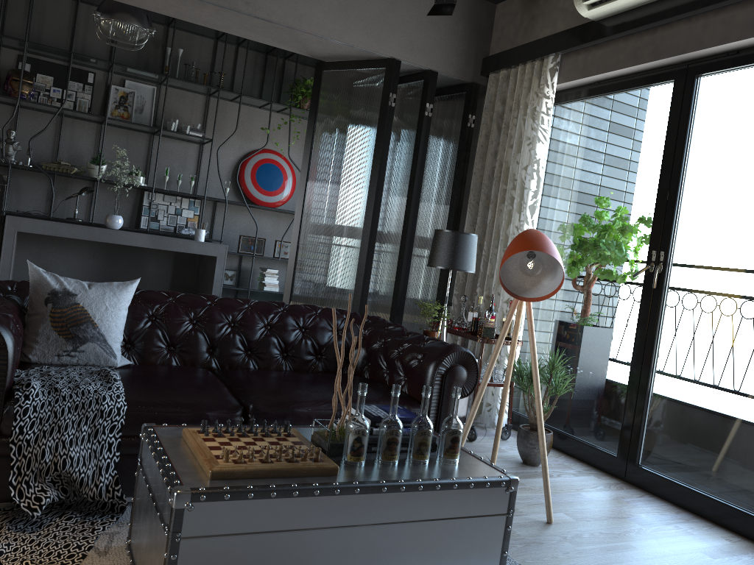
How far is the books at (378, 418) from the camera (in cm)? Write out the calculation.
Opposite edges: (364, 411), (415, 416)
Actual span: about 20.5 cm
Span in pixels = sqrt((415 - 364)^2 + (416 - 411)^2) = 51 px
Focal length: about 650 px
Depth = focal length * actual span / span in pixels = 650 * 20.5 / 51 = 261.3 cm
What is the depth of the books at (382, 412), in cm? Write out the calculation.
Opposite edges: (364, 413), (417, 416)
Actual span: about 21.5 cm
Span in pixels = sqrt((417 - 364)^2 + (416 - 413)^2) = 53 px
Depth = focal length * actual span / span in pixels = 650 * 21.5 / 53 = 263.7 cm
